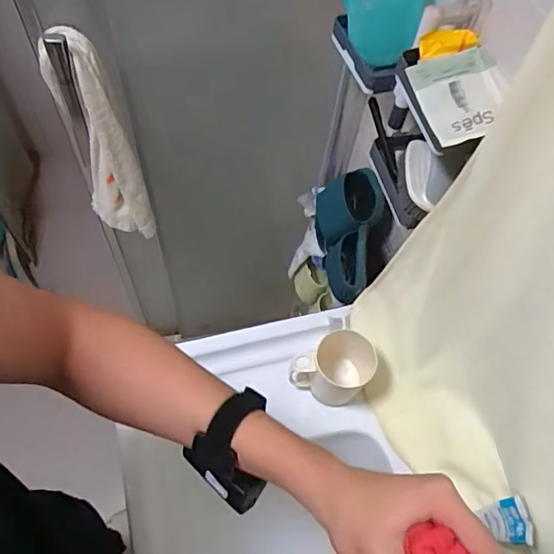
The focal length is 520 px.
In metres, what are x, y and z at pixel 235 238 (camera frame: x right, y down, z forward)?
(-0.108, -0.100, 1.364)

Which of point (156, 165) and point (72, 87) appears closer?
point (72, 87)

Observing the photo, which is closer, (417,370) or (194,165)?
(417,370)

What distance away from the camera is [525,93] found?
1.407 ft

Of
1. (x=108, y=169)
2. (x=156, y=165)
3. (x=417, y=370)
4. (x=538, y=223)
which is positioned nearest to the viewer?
(x=538, y=223)

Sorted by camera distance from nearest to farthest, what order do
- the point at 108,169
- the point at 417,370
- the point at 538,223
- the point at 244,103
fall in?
the point at 538,223, the point at 417,370, the point at 108,169, the point at 244,103

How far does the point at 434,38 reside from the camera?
55.9cm

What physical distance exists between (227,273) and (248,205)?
22.2cm

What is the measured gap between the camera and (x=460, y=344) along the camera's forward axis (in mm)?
658

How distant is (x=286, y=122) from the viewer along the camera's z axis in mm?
1089

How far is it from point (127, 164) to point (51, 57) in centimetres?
18.3

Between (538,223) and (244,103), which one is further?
(244,103)

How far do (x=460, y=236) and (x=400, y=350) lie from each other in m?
0.21

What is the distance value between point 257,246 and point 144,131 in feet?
1.36

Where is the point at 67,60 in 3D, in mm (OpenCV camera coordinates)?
(-282, -291, 703)

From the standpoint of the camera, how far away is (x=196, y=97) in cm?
103.3

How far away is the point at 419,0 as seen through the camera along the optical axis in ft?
2.02

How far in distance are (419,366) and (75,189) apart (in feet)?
5.75

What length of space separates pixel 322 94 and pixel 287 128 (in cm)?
12.2

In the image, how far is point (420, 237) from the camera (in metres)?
0.63

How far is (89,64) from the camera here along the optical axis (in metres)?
0.71

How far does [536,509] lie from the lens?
566mm

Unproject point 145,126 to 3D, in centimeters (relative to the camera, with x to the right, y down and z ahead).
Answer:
(-28.0, -32.0, 111.2)
